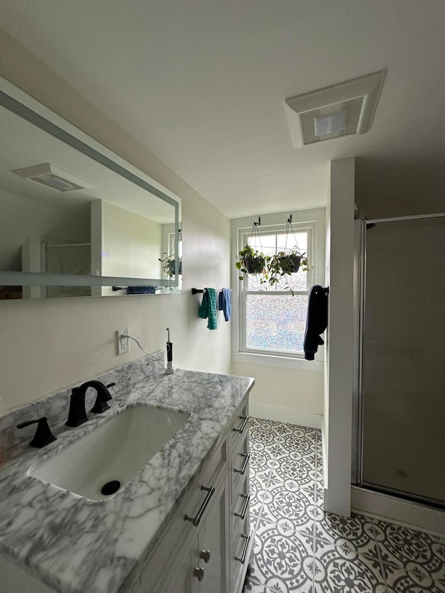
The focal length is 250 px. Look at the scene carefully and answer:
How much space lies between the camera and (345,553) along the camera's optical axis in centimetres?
138

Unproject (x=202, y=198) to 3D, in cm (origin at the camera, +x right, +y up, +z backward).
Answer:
(-18, 87, -220)

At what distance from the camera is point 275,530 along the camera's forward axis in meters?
1.52

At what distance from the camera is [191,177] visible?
182cm

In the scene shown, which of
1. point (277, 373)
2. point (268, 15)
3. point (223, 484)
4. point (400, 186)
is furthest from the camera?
point (277, 373)

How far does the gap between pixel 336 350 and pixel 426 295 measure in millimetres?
878

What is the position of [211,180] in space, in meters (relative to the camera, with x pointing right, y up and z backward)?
(-0.09, 0.88, -1.88)

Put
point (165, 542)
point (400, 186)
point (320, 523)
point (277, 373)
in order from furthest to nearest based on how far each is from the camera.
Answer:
point (277, 373) → point (400, 186) → point (320, 523) → point (165, 542)

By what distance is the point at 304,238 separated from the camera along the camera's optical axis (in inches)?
107

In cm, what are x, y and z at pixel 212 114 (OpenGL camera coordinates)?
(-5, 86, -117)

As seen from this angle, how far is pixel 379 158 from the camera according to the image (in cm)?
158

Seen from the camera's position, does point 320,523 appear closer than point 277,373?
Yes

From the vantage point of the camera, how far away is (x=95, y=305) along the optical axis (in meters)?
1.16

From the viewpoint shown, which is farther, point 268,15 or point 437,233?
point 437,233

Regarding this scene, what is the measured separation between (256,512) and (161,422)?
1.16 metres

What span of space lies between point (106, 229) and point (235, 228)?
1.96 m

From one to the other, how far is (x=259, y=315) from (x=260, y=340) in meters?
0.29

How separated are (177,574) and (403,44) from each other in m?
1.72

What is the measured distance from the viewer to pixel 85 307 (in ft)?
3.65

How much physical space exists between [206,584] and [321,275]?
7.86ft

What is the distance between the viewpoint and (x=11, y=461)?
2.48ft

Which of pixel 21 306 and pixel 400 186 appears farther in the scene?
pixel 400 186

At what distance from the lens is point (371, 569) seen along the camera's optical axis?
1.30 metres
